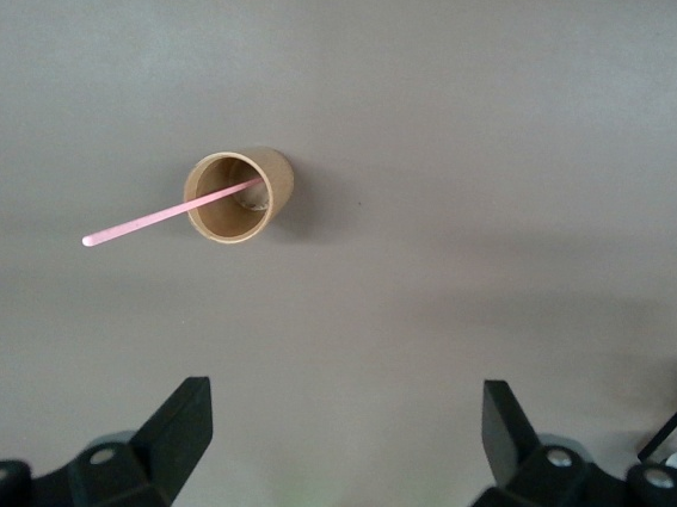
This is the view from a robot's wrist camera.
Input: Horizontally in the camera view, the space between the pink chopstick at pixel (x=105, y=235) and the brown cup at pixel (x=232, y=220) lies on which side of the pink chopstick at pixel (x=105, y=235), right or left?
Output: Right.
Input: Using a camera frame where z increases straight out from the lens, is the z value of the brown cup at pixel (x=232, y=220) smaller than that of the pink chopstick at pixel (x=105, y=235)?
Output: No.
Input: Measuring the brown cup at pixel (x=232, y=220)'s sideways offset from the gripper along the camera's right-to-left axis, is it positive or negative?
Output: Positive.
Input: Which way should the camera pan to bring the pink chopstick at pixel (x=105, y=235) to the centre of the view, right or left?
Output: Left.
